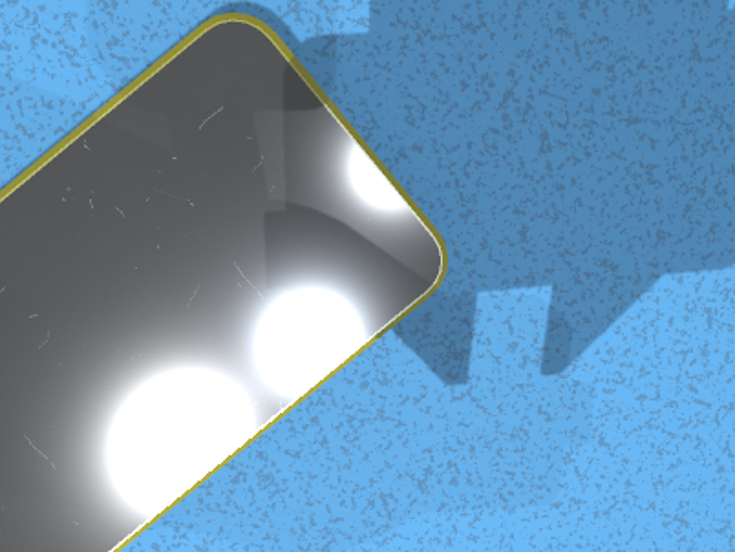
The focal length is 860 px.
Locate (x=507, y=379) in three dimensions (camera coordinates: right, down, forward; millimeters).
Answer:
(35, 26, 213)

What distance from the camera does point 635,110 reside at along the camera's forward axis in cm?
20.1

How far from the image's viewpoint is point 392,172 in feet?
0.66

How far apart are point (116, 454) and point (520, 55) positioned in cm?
13.1

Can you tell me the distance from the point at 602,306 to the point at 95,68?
130mm

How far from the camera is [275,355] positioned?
200mm

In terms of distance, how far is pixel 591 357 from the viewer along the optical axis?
21.2 centimetres

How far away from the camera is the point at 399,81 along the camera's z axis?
19.8cm

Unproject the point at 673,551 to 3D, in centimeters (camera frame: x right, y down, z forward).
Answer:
(8.3, 7.5, 22.4)

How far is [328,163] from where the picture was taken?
0.19 meters

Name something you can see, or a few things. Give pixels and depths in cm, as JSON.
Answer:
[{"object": "phone", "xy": [97, 346], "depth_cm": 19.8}]

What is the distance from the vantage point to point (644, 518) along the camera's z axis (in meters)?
0.22

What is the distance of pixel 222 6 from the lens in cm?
19.3
